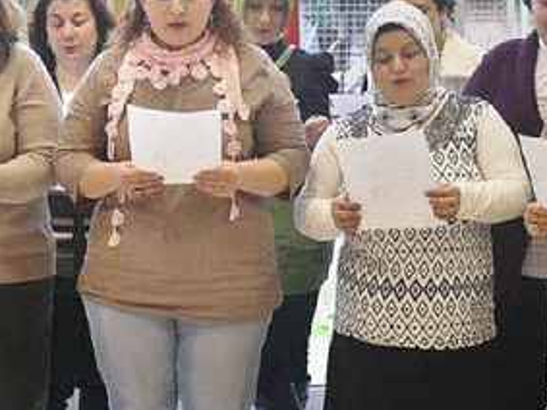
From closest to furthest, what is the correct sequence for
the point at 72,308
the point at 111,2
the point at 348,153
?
the point at 348,153, the point at 72,308, the point at 111,2

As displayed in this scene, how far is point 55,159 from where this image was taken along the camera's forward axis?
266 cm

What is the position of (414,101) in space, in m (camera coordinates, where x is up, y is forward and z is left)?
(0.21, 2.62, -0.28)

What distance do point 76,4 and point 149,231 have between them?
0.85 metres

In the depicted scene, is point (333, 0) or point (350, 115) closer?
point (350, 115)

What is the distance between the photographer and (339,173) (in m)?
2.67

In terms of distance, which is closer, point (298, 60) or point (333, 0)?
point (298, 60)

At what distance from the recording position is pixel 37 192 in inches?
106

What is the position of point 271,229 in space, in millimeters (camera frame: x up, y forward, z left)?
(-49, 2686, 4)

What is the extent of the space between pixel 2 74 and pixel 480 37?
6.08 feet

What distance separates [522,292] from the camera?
2.77 meters

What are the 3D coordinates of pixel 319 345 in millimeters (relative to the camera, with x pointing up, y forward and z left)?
(-443, 4177, -147)

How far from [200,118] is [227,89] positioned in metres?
0.19

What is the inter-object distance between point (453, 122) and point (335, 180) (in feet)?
0.87

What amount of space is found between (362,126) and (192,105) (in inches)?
13.9

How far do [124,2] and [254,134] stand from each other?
4.71 feet

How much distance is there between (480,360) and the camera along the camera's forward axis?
2625 mm

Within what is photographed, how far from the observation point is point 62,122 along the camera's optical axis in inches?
107

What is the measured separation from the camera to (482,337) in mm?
2617

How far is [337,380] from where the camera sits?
8.84 ft

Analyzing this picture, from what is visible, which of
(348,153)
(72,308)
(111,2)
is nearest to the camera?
(348,153)

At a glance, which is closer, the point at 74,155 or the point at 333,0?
the point at 74,155

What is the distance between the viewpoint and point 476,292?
2.60 meters
